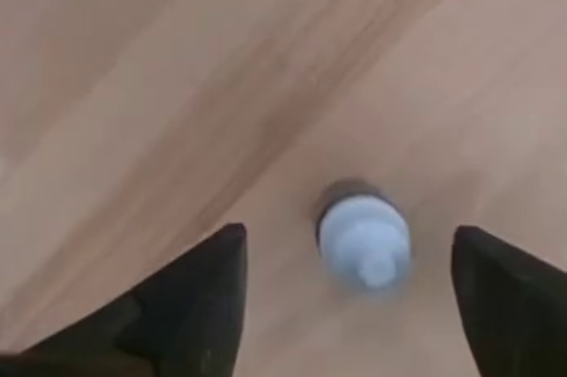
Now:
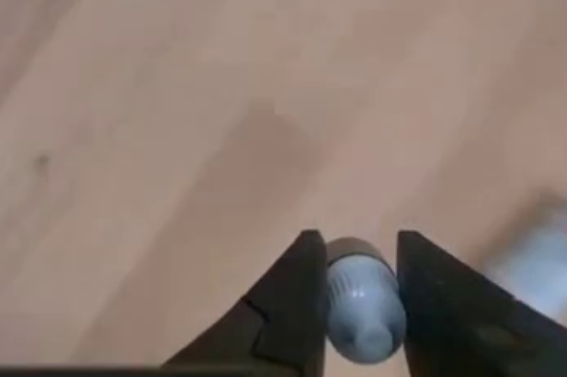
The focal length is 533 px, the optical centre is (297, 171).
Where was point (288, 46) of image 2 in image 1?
out of view
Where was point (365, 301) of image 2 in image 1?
moved
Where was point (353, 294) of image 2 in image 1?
moved
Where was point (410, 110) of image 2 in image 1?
out of view
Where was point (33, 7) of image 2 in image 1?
out of view
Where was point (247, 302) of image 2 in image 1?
on the gripper
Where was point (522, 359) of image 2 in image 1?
on the gripper
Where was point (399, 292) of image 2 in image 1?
on the gripper
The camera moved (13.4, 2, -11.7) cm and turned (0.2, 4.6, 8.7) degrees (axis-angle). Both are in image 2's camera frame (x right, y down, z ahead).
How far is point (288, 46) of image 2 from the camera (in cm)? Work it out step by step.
In image 1: out of view, so can't triangulate
Depth ≈ 25.1 cm
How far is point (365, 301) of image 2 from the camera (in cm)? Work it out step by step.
In image 1: it moved, so can't triangulate
Depth ≈ 9.0 cm
